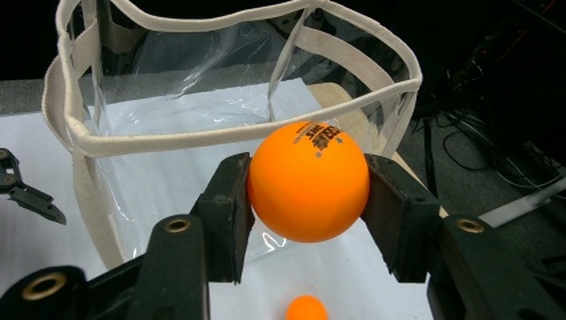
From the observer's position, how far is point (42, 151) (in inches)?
13.55

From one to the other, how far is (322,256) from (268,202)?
29.1cm

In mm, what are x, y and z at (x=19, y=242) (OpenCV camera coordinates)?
(-258, 81, 283)

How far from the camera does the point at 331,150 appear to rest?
0.236 feet

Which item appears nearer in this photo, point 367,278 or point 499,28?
point 367,278

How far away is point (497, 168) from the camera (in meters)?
1.504

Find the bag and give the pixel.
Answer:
(200, 126)

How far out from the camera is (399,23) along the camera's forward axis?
4.190 ft

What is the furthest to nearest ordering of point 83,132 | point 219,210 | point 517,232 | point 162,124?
point 517,232, point 162,124, point 83,132, point 219,210

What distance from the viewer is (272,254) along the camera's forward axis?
1.084 ft

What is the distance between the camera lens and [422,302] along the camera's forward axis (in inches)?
13.12

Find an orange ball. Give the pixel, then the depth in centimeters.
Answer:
(307, 182), 6.9 centimeters

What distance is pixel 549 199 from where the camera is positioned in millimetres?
1334

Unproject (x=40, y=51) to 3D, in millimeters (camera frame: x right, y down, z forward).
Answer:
(-793, -355, 945)

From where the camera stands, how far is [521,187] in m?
1.447

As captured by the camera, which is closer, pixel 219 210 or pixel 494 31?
pixel 219 210

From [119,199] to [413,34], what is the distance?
139.4cm

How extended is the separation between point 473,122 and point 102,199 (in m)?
2.007

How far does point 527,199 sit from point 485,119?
0.551 metres
